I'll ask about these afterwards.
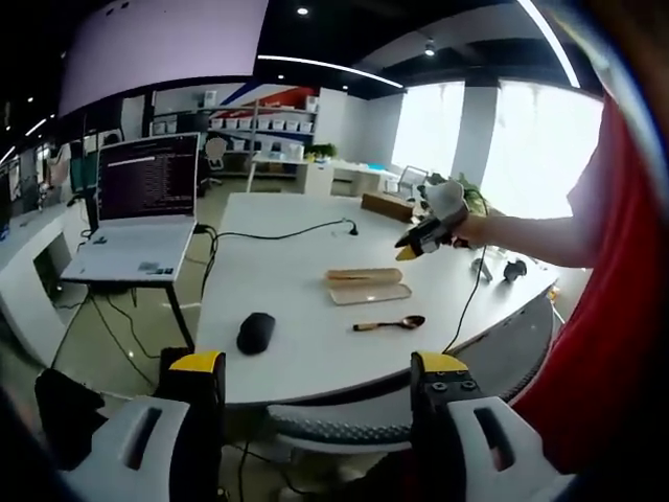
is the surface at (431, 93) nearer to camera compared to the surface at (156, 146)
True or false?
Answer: False
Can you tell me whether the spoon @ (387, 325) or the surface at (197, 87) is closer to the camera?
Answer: The spoon @ (387, 325)
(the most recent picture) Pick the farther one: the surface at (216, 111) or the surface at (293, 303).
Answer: The surface at (216, 111)
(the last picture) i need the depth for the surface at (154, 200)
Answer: 18.1 inches
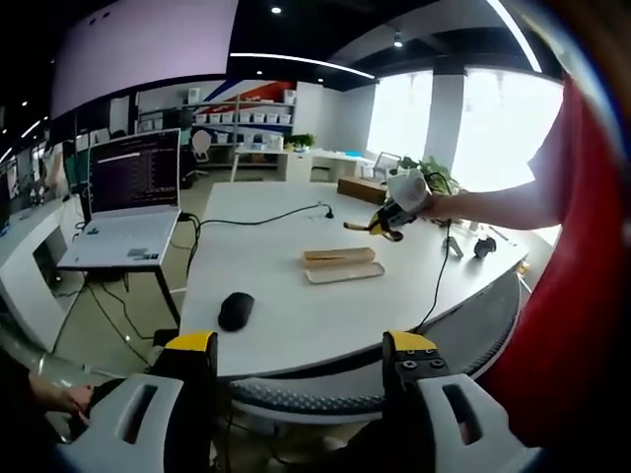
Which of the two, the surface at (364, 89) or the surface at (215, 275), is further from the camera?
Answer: The surface at (364, 89)
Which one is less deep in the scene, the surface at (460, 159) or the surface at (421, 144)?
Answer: The surface at (460, 159)
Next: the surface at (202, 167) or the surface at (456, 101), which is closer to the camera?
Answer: The surface at (456, 101)
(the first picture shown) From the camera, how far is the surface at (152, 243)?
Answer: 16.0 inches
